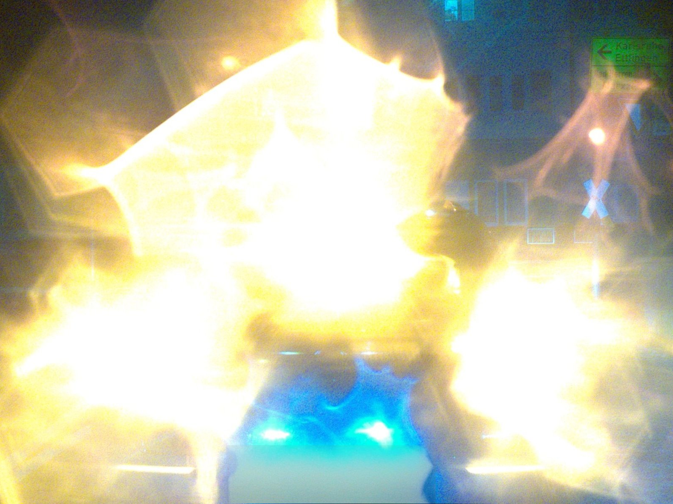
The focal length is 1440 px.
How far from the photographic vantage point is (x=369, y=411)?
4907mm

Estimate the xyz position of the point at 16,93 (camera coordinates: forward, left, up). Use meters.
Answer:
(68.22, 15.09, 7.43)

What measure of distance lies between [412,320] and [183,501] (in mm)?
992

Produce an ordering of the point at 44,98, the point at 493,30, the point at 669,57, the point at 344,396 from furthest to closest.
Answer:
the point at 44,98
the point at 493,30
the point at 669,57
the point at 344,396

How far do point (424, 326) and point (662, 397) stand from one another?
7351 mm

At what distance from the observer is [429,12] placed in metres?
49.3

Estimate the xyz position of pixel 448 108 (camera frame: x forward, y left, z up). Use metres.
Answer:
(49.08, -3.82, 4.87)

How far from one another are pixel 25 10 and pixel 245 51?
23046mm

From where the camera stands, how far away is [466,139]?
49.1 meters

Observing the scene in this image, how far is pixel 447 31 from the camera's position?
162 feet

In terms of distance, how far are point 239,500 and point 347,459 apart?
39 centimetres

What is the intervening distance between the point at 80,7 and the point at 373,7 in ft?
86.6

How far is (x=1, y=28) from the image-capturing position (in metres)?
70.0

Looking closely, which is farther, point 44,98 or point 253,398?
point 44,98

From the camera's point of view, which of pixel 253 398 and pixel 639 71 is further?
pixel 639 71

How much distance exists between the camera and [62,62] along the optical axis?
72.0m

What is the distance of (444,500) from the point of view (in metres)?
4.86

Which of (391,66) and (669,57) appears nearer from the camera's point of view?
(669,57)

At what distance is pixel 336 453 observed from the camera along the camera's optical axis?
4908 millimetres

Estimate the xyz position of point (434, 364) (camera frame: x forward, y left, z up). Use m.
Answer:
(4.89, -0.33, -0.38)

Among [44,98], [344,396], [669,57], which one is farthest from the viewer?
[44,98]

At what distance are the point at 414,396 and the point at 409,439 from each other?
0.48ft

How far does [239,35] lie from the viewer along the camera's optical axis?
50.6m
